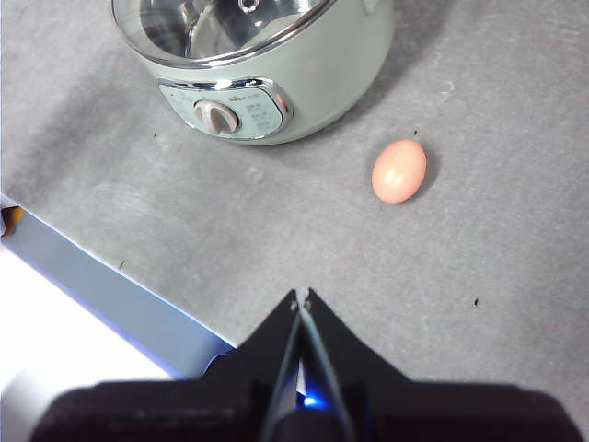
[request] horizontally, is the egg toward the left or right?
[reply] right
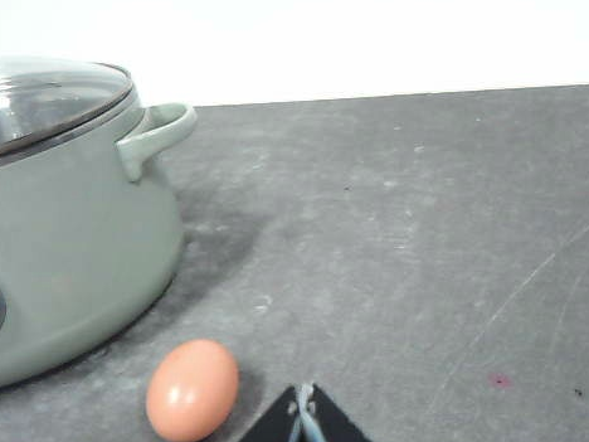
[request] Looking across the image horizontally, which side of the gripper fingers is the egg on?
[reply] left
